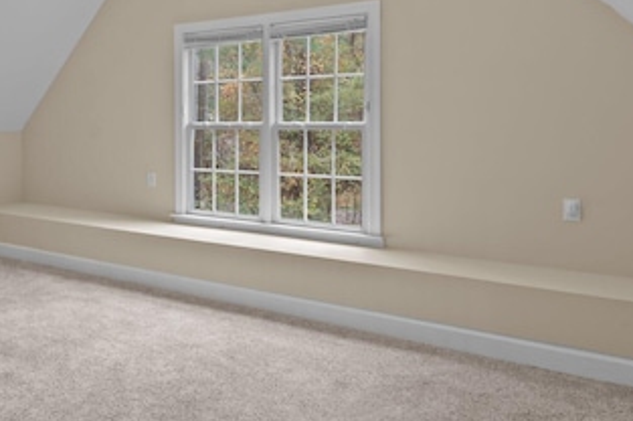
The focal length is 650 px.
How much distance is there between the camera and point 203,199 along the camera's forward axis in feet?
16.5

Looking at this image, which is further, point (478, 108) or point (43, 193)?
point (43, 193)

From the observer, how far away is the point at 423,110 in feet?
13.4

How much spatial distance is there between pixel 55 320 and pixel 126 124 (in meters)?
1.93

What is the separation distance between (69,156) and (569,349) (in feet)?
13.6

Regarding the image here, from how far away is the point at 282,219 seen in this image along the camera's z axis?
470 centimetres

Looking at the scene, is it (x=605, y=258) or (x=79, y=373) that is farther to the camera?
(x=605, y=258)

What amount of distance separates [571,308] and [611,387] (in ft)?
1.19

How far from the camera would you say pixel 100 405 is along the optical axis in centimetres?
281

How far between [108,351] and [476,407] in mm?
1804

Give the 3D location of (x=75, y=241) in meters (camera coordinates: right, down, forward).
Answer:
(-1.91, 0.25, 4.98)

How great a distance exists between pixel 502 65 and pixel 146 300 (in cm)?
266

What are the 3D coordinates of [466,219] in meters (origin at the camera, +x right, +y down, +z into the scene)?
(0.85, 0.03, 4.05)

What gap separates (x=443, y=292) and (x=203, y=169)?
2140 mm

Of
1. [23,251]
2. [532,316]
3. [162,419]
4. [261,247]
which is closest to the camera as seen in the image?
[162,419]

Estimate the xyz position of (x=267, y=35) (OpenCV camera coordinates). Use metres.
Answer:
(-0.35, -1.24, 4.49)

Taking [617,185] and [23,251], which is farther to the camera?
[23,251]

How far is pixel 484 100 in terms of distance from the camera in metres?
3.91

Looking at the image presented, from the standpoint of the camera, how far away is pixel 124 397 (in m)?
2.90

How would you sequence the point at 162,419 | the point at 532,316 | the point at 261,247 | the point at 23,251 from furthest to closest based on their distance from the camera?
the point at 23,251 → the point at 261,247 → the point at 532,316 → the point at 162,419

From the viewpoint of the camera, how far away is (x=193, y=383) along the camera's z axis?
10.1ft

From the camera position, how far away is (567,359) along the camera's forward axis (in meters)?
3.47

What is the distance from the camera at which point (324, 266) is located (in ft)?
13.2
